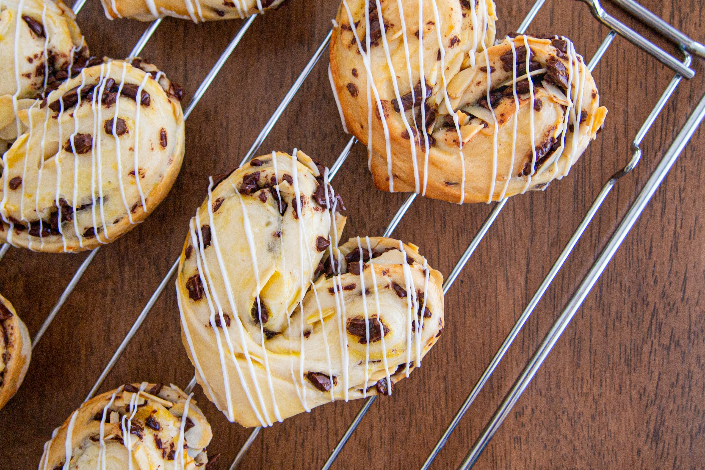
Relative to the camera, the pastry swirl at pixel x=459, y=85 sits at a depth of 265 millimetres.
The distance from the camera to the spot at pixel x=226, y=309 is 250 millimetres.
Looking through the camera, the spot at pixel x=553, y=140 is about 260 millimetres away.
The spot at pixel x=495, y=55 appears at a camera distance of 264 millimetres.
